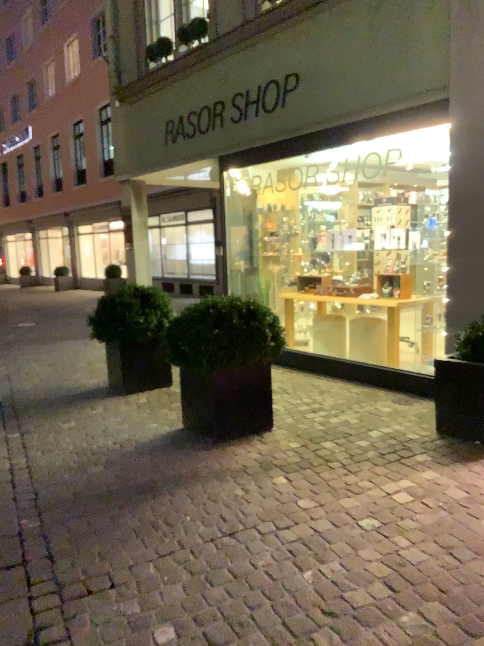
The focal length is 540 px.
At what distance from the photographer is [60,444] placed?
379cm

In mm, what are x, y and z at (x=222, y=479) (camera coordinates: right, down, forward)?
(-108, 926, 3064)

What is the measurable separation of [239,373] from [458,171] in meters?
2.20

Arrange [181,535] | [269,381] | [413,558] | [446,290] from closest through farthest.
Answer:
[413,558]
[181,535]
[446,290]
[269,381]

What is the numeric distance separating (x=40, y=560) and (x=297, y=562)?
1.12 metres

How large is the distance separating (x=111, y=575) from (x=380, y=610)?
3.51ft

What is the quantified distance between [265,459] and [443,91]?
303 centimetres

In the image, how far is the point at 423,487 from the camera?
9.25 feet

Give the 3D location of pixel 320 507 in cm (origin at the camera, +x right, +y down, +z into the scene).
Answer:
(39, 94, 267)

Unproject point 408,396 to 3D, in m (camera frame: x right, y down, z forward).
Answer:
(1.38, 0.66, 4.44)

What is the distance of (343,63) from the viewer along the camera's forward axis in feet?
15.5

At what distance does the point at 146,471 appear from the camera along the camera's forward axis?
3.24m

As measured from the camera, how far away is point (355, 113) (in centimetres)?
468

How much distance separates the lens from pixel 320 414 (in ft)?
13.6

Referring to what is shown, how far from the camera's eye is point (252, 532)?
247cm

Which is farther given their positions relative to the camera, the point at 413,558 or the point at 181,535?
the point at 181,535

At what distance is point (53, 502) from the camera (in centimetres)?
291

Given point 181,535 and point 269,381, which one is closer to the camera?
point 181,535

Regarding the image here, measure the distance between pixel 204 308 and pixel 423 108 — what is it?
236cm

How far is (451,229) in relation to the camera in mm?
4070

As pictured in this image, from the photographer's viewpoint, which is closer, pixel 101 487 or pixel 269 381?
pixel 101 487

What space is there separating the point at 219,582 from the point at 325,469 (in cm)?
117

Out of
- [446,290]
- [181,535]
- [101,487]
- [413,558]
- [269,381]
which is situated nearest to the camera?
[413,558]
